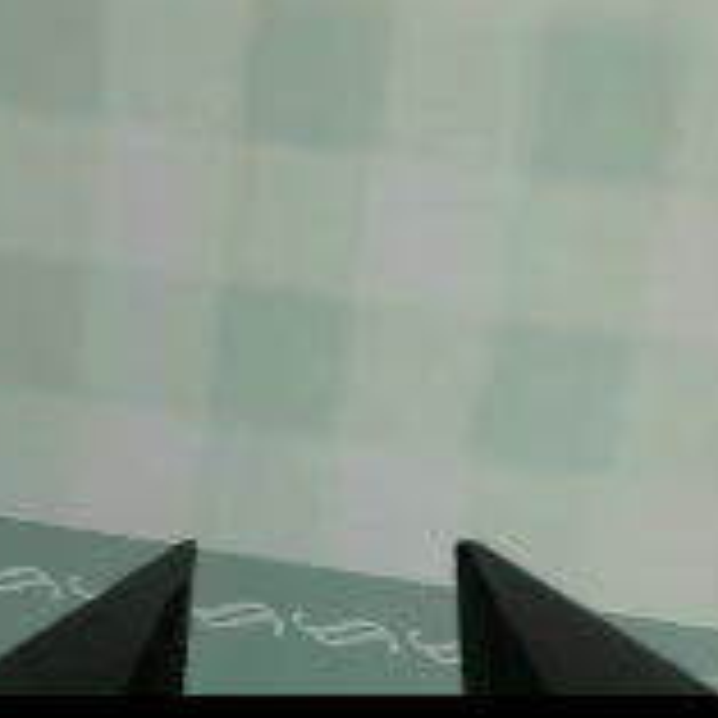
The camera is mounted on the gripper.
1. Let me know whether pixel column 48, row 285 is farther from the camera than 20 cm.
yes
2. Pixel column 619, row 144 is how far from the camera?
approximately 29.0 cm
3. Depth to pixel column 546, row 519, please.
approximately 31.1 cm
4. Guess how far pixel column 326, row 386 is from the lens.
approximately 30.8 cm
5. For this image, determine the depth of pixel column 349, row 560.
approximately 31.7 cm
